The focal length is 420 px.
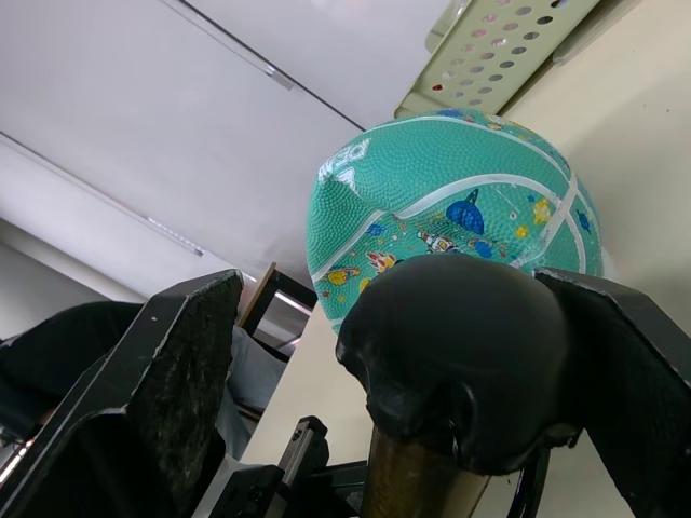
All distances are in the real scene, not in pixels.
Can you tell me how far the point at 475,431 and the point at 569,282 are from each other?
37mm

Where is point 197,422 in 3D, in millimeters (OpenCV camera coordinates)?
(-26, 29, 72)

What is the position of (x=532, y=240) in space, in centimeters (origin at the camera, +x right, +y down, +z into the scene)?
(8.0, -0.6, 18.0)

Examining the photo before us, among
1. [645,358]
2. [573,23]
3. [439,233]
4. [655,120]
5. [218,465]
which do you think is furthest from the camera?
[573,23]

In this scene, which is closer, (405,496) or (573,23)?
(405,496)

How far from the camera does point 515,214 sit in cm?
18.2

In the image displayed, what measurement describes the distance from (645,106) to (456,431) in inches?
12.77

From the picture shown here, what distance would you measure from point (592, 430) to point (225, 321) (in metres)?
0.07

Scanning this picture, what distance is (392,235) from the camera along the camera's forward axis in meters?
0.26

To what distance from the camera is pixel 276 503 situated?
16.5cm

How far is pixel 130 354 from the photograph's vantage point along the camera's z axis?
0.199 ft

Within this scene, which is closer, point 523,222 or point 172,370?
point 172,370

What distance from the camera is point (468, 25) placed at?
0.44m

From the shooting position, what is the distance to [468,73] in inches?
18.76

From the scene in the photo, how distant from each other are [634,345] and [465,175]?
0.14 meters

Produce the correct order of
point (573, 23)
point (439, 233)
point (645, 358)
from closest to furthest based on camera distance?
point (645, 358) → point (439, 233) → point (573, 23)

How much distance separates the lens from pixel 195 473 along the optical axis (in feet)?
0.23

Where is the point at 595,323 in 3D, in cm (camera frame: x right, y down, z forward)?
(4.3, 1.2, 7.2)

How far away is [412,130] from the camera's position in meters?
0.21

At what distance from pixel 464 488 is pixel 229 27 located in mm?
1189

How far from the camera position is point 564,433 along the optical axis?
0.204 ft

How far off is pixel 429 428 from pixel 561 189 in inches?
6.46

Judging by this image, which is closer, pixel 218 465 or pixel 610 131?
pixel 218 465
